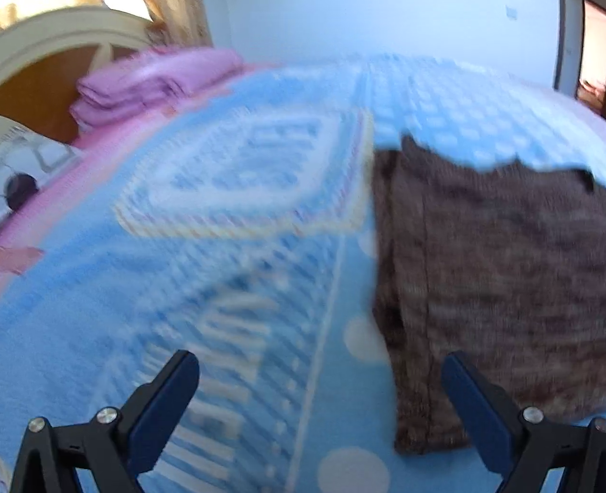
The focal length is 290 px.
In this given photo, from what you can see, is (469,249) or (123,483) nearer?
(123,483)

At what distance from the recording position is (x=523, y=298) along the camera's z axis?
0.141m

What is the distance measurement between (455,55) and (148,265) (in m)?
2.223

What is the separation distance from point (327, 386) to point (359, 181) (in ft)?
0.603

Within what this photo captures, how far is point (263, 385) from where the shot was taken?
131 mm

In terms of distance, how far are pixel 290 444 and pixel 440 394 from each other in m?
0.073

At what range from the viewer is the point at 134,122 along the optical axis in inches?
22.36

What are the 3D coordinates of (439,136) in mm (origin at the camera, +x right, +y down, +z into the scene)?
(175, -146, 332)

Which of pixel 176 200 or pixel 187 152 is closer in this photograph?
pixel 176 200

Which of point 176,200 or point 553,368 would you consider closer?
point 553,368

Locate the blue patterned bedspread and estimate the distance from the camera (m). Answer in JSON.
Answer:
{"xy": [230, 277], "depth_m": 0.185}

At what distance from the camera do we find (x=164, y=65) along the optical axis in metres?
0.703

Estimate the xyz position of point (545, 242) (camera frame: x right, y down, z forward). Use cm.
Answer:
(18.5, -0.7, 16.8)

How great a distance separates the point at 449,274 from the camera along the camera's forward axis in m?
0.158

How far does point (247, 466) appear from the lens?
0.101m

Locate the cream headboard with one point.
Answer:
[39, 38]

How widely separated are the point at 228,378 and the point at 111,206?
0.267m

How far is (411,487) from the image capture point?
0.085m

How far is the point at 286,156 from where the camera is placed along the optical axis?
12.21 inches

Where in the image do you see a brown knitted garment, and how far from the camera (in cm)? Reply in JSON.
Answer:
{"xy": [541, 287], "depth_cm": 14.3}
